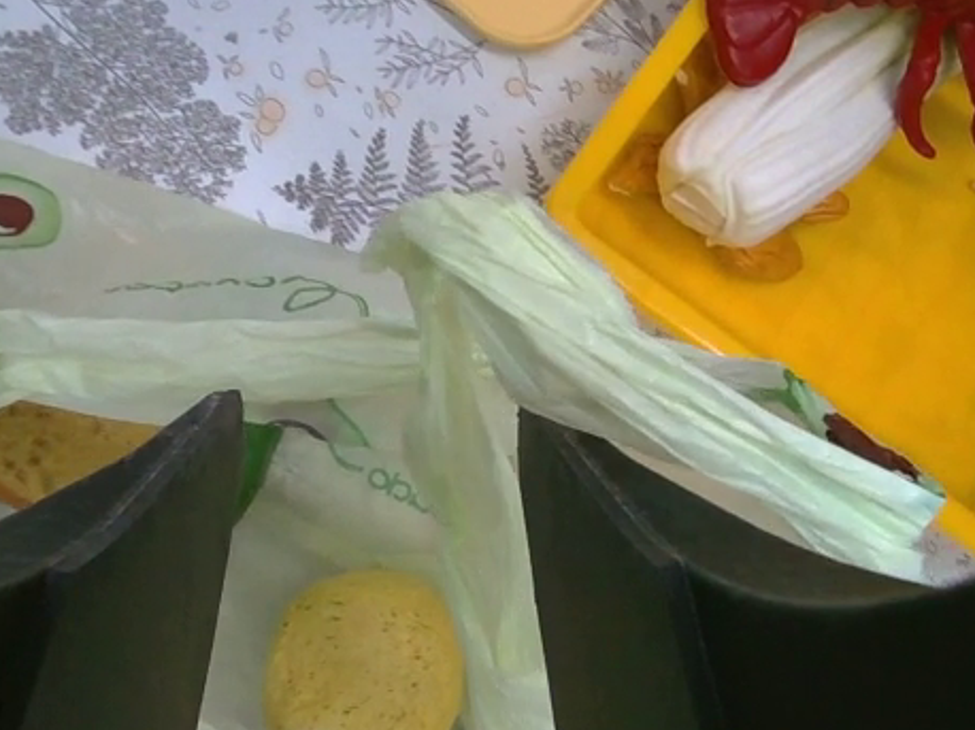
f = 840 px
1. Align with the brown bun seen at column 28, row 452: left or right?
left
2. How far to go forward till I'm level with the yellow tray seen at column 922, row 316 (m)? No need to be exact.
approximately 0.15m
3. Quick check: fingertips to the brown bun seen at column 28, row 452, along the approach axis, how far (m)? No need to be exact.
approximately 0.06m
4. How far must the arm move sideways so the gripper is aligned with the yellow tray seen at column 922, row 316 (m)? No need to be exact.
0.24m to the right
